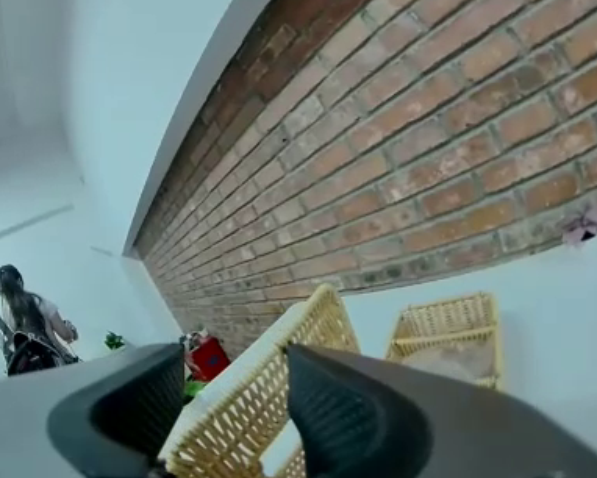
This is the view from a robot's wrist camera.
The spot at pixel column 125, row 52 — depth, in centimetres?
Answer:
Approximately 51.5 centimetres.
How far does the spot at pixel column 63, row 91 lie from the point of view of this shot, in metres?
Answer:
Approximately 1.147 metres.
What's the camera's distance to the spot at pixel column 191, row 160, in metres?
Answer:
Approximately 0.779 metres.
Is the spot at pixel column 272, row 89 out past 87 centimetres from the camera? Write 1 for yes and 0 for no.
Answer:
0
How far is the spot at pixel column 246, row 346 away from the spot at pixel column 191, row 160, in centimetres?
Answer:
Approximately 93.7 centimetres.
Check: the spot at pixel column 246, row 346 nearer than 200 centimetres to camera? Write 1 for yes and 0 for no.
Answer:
1
